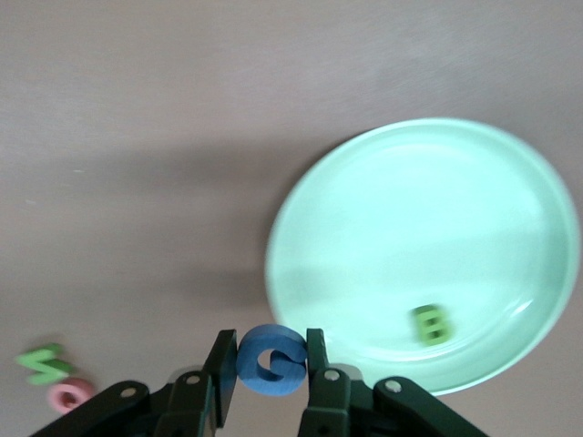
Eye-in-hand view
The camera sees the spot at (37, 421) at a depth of 31.5 centimetres.
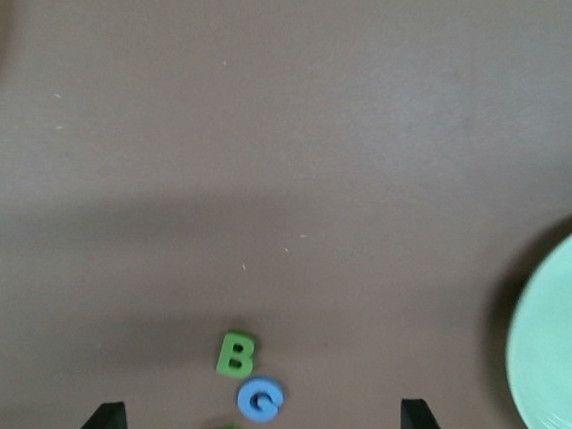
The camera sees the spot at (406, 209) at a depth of 31.9 centimetres.
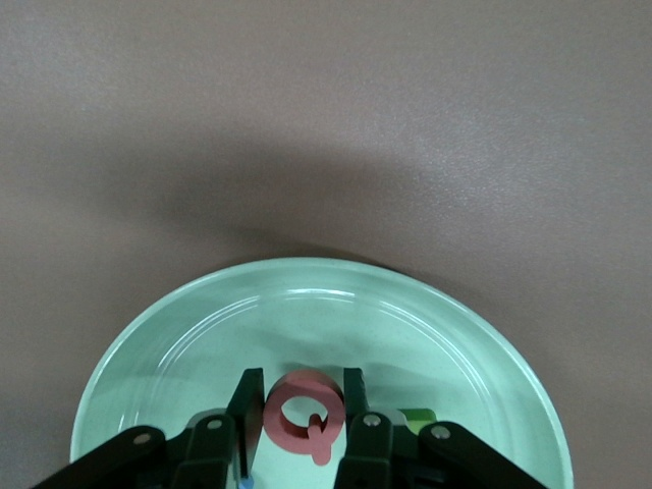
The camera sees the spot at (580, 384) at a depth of 16.5 centimetres.
